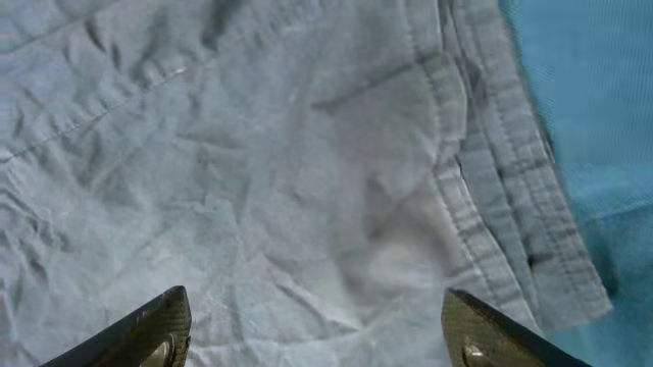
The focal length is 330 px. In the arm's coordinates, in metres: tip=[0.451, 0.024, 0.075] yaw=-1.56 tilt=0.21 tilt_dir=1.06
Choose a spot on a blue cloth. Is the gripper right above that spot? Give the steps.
Blue cloth: pixel (584, 37)
Going straight down, the gripper lands at: (354, 199)
Offset right in the image ≈ 0.085 m
Offset up in the image ≈ 0.075 m
Image right, in the arm's axes = (cos(yaw), sin(yaw)) = (cos(-1.56), sin(-1.56)) = (0.011, -1.000)
Image up, in the arm's axes = (-sin(yaw), cos(yaw)) = (1.000, 0.011)
Move = offset right · image right + offset up · image up = 0.085 · (0.011, -1.000) + 0.075 · (1.000, 0.011) = (0.076, -0.084) m
Target = tip + move = (0.451, 0.024) + (0.076, -0.084) = (0.527, -0.060) m
Length of the move = √(0.076² + (-0.084)²) = 0.113 m
Lined up (within 0.02 m)? 0.113 ≥ 0.02, so no
